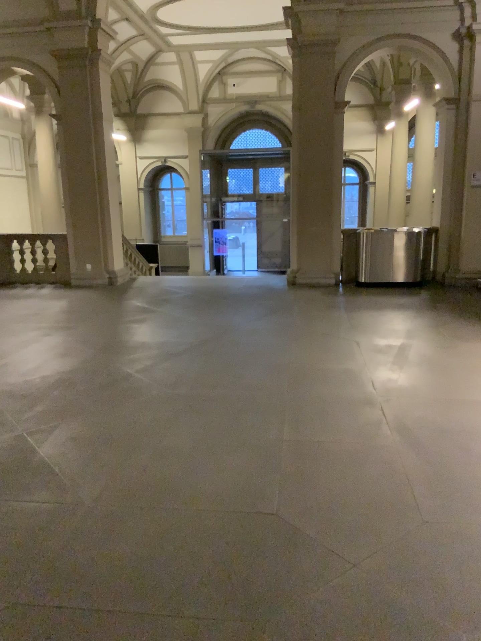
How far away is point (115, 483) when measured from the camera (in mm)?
3027

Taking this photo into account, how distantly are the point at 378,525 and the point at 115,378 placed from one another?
2.89 m

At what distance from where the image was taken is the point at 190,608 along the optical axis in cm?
211

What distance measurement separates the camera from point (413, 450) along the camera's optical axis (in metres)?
3.35

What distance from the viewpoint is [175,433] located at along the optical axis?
145 inches

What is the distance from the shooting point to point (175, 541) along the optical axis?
2.51m

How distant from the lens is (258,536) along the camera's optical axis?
254 centimetres

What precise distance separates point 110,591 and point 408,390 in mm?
2964

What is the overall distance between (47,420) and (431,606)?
9.33 ft

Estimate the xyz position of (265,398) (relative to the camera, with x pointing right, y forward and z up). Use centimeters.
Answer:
(21, 431, -68)

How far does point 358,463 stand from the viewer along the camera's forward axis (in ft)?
10.5

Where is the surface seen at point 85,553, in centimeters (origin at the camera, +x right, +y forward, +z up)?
(-70, 243, -109)

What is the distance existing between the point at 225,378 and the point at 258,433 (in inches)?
46.7

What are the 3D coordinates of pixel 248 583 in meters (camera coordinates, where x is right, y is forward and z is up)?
(0.04, 2.23, -1.12)

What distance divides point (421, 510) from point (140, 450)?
172 cm

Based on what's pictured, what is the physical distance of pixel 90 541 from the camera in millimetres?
2518

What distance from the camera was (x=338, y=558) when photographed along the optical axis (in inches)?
93.1
